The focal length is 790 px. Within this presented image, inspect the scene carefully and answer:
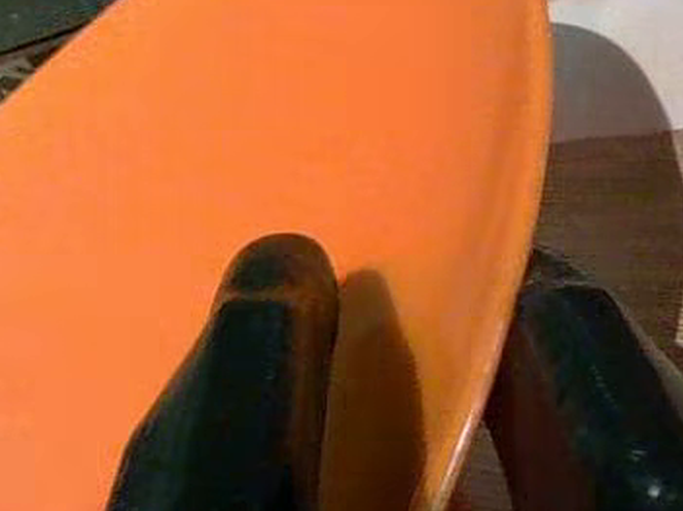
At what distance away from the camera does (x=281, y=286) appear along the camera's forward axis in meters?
0.08

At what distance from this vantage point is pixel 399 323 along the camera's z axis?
106 mm

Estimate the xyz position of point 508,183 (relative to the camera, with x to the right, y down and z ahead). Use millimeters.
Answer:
(20, -9, 95)

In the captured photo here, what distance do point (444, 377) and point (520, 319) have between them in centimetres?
1.2

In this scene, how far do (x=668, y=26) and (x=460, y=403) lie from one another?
17.8 cm

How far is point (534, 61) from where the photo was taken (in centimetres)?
10.1

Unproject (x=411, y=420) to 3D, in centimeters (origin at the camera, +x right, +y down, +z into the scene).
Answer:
(0.8, 1.8, 8.8)

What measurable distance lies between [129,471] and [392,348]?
0.04 meters

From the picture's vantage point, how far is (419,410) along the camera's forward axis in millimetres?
89

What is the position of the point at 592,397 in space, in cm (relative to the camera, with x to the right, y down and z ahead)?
(2.1, 1.2, 6.7)

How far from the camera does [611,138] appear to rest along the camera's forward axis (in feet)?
0.58

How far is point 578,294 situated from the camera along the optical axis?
7.9 cm

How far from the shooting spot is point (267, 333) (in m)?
0.07

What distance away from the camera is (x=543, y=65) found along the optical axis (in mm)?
101

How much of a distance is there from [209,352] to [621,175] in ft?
0.39

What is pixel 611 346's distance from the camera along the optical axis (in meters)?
0.07

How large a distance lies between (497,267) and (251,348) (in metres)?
0.03
